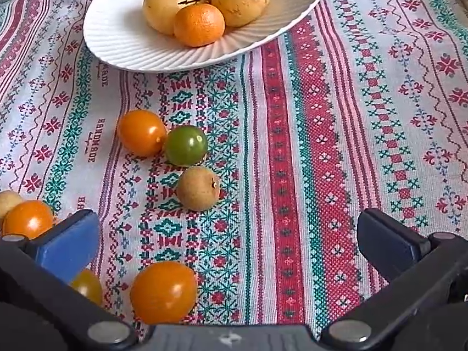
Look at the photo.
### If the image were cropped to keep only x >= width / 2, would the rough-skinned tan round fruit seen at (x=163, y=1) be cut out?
yes

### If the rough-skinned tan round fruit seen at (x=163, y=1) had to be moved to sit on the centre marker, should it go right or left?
right

